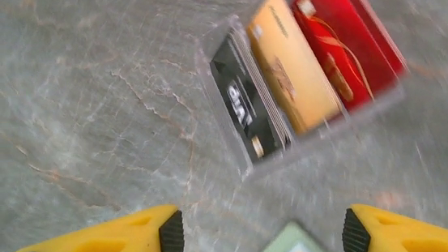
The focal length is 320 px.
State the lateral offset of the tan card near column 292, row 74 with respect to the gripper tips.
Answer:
right 1.9 cm
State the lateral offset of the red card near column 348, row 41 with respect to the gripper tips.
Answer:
right 5.1 cm
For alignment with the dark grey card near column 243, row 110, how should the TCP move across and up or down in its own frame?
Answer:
left 1.4 cm and down 3.0 cm
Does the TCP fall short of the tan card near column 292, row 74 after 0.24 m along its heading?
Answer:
no
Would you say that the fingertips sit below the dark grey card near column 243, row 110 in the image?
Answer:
yes
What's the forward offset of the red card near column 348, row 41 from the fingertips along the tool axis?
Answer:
11.8 cm
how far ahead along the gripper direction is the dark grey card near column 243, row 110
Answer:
12.5 cm
